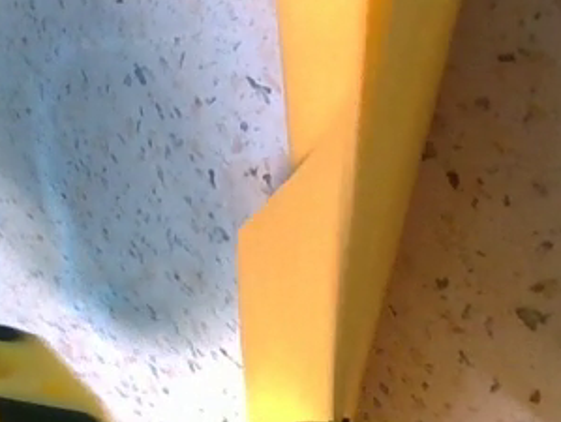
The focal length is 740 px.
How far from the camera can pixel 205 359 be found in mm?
170

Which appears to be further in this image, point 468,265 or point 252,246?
point 252,246

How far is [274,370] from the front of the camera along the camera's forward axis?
0.145 meters

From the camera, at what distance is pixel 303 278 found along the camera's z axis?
0.417ft

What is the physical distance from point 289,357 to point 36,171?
11.5 cm

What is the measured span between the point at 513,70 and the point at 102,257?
0.452 ft

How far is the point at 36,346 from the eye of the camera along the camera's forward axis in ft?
0.491

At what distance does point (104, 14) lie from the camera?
16.3 cm

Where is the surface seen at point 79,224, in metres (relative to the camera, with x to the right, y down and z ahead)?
(-0.054, 0.003, 0.205)

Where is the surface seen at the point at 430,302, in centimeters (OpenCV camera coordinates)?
(2.3, 1.4, 11.0)

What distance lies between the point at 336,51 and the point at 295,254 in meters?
0.038

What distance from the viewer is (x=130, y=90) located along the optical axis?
163 millimetres

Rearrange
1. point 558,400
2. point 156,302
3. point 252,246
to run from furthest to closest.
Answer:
point 156,302 > point 252,246 > point 558,400

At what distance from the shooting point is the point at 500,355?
102 millimetres

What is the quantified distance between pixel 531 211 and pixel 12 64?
0.166 meters

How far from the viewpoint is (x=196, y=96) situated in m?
0.144

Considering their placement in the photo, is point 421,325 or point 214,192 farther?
point 214,192

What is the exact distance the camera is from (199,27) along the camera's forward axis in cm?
13.6

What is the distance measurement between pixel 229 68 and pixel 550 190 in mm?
65

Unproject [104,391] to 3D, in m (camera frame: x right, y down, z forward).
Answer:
(-0.053, 0.054, 0.226)

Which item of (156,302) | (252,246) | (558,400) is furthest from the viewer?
(156,302)

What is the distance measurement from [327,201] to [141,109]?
62mm

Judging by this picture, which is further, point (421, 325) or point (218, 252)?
point (218, 252)
